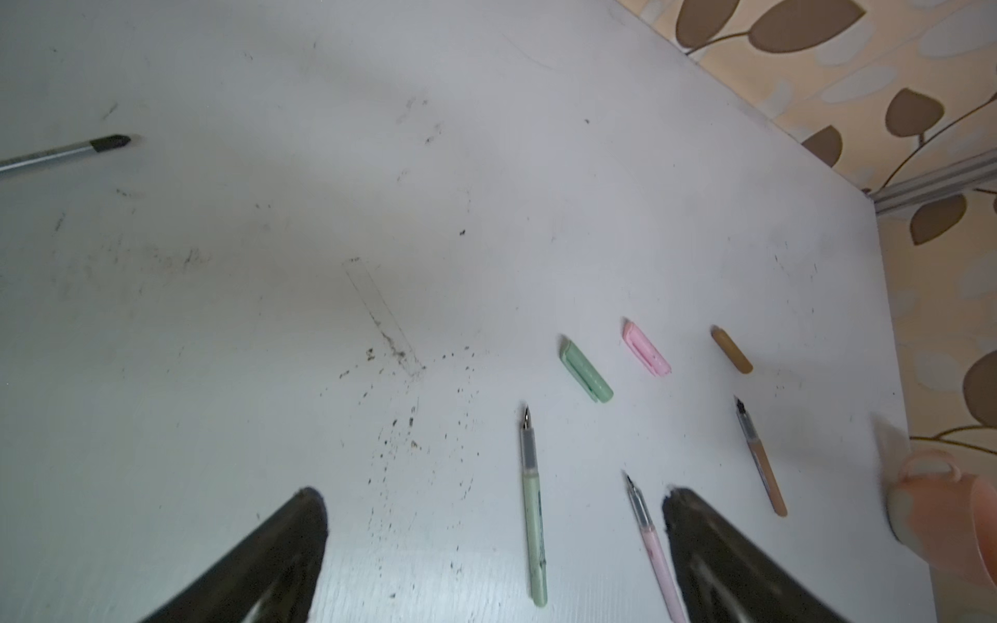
Question: Suppose a detector swapped the horizontal pixel positions of the brown pen located at (753, 437) and the green pen located at (531, 476), with x growing rightward. Would the x-value it gives the brown pen located at (753, 437) be too small or too large?
Answer: too small

Question: When the gripper slides sideways to push the pink pen located at (649, 533), which side of the gripper leads, left or right, from the camera's view?
Answer: right

Question: Reading this image like a line of English text, which would you reach first, the green pen located at (531, 476) or the brown pen located at (753, 437)?
Answer: the green pen

Question: Is there more horizontal room between the pink pen located at (649, 533) and the left edge of the photo than between it and the right edge?
Answer: yes

